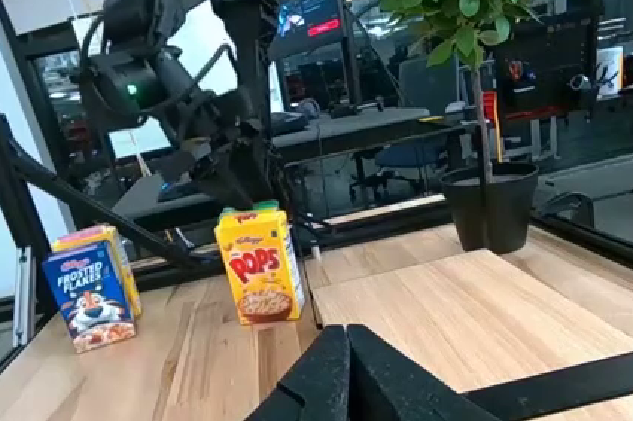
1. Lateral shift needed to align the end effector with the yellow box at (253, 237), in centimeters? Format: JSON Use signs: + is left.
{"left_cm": 7}
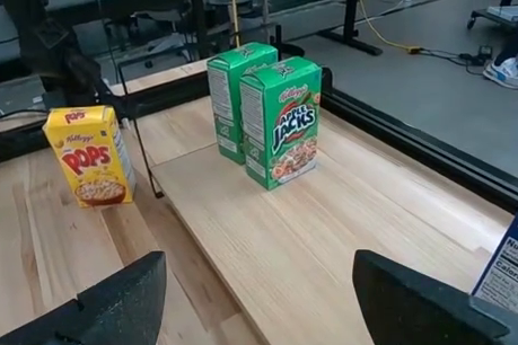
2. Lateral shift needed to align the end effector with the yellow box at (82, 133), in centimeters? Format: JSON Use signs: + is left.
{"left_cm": 19}
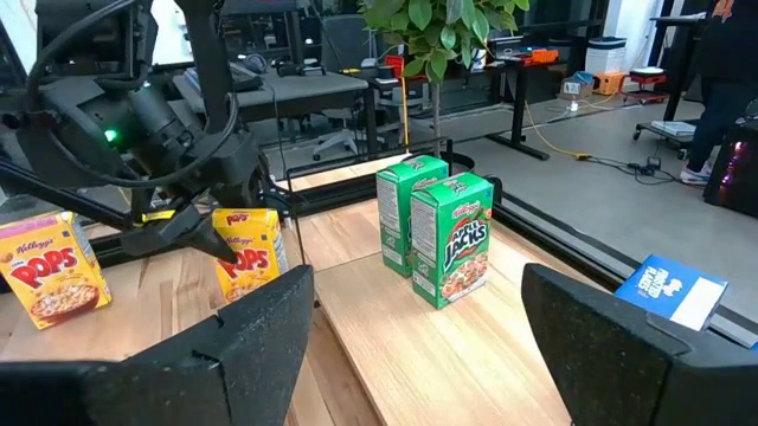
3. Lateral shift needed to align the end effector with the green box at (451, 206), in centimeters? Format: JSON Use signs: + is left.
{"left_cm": -5}
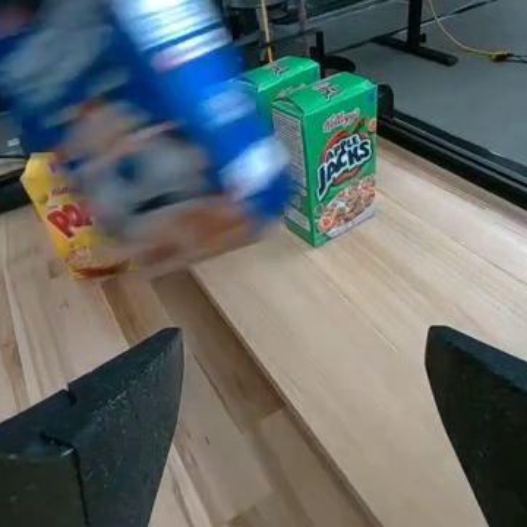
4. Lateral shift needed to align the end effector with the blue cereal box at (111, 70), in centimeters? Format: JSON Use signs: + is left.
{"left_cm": 7}
